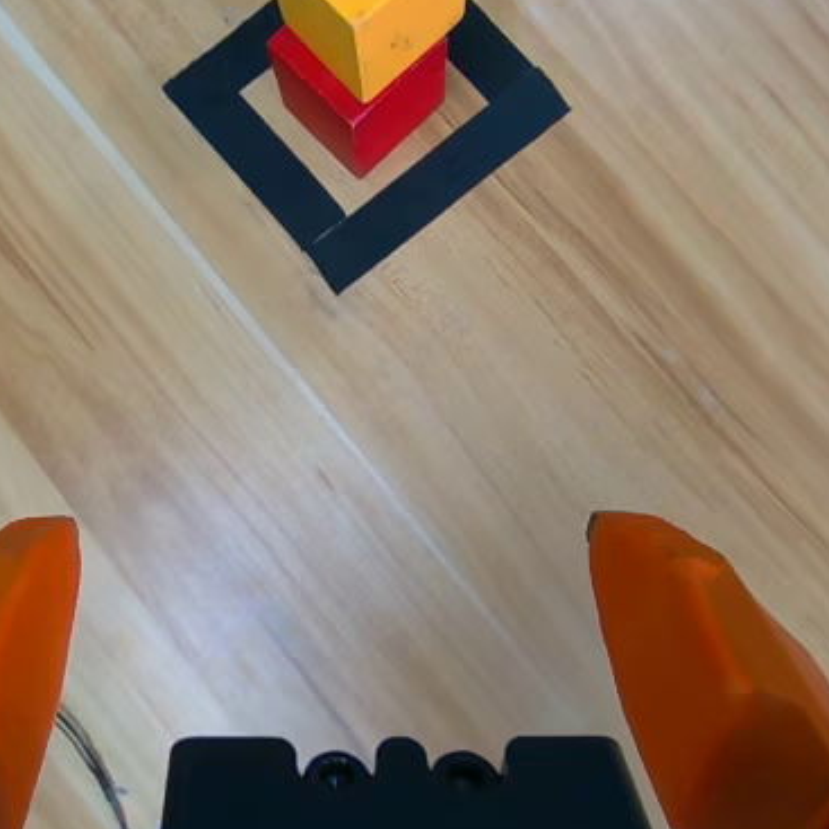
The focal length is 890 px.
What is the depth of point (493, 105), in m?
0.30
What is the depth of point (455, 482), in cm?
29.8
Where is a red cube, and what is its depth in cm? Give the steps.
Location: (358, 132)
Edges: (282, 100), (435, 109)
Span in pixels = sqrt((435 - 282)**2 + (109 - 100)**2) = 153 px
True span ~ 5.2 cm
Depth = focal length * true span / span in pixels = 890 * 5.2 / 153 = 30.2 cm
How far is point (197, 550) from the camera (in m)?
0.31
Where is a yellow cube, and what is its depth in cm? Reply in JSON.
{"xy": [369, 1], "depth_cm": 22.8}
